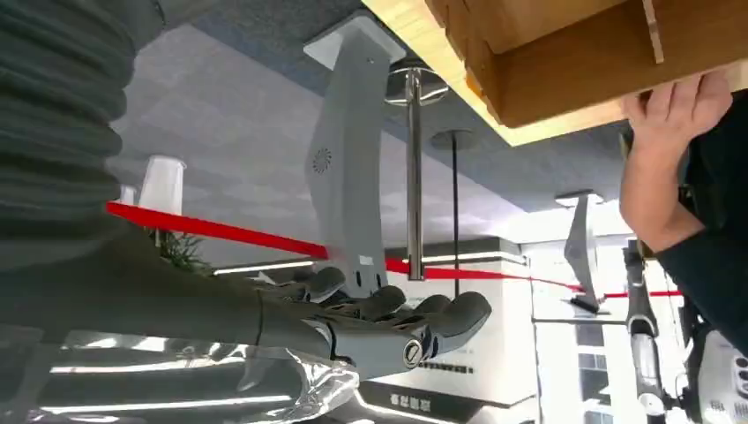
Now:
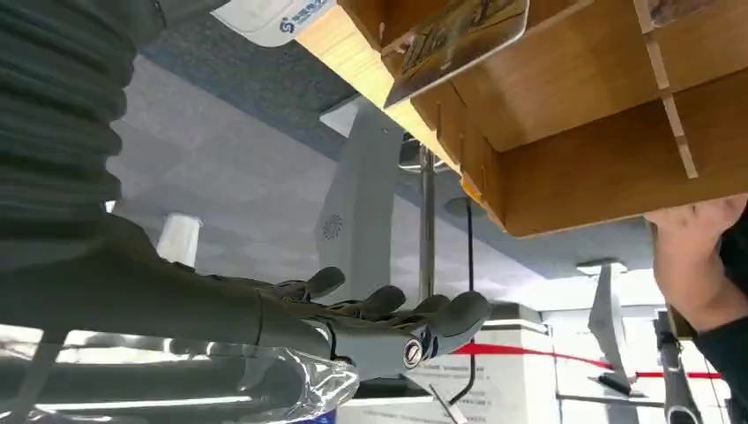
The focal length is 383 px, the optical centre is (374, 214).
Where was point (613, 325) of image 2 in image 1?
[587, 253]
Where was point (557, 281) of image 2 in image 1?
[537, 214]
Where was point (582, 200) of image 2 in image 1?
[568, 91]
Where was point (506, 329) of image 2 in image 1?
[487, 261]
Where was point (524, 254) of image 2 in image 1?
[506, 188]
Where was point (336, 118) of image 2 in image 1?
[320, 49]
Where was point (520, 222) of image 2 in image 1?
[517, 113]
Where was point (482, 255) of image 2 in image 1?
[467, 191]
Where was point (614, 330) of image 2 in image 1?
[587, 258]
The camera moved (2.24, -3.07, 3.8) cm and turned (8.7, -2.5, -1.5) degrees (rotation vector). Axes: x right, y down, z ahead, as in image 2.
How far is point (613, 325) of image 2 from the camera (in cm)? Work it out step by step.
Same point in image 1: (587, 253)
Lens distortion: small
Without the rotation = (587, 253) rotated by (-8.7, 2.5, 1.5) degrees = (614, 321)
Shift in y = 321 − 325 = -4 px, too small to triangulate
Depth by eye ≈ 280.6 cm
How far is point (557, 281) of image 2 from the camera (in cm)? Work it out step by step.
Same point in image 1: (537, 214)
Lens distortion: small
Without the rotation = (537, 214) rotated by (-8.7, 2.5, 1.5) degrees = (559, 278)
Shift in y = 278 − 281 = -3 px, too small to triangulate
Depth by eye ≈ 363.0 cm
